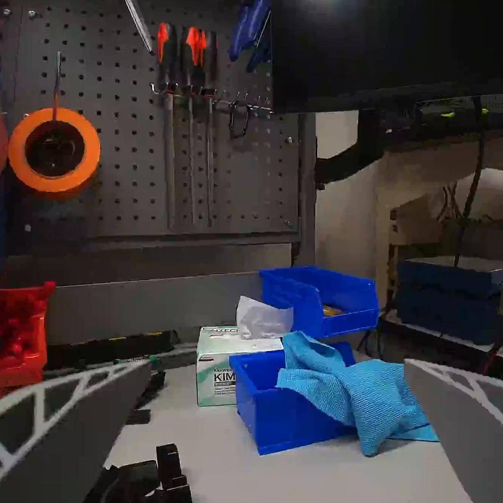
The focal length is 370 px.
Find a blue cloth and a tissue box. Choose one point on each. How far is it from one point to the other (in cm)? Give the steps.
Blue cloth: at (368, 396), depth ≈ 37.4 cm
Tissue box: at (218, 344), depth ≈ 50.3 cm
Gap across the image ≈ 17.9 cm
Depth gap = 50.3 - 37.4 = 12.9 cm
Distance = sqrt(gap across the image^2 + depth gap^2) = sqrt(17.9^2 + 12.9^2) = 22.1 cm
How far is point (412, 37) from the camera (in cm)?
35.8
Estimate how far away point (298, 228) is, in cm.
69.2
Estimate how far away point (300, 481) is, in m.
0.336
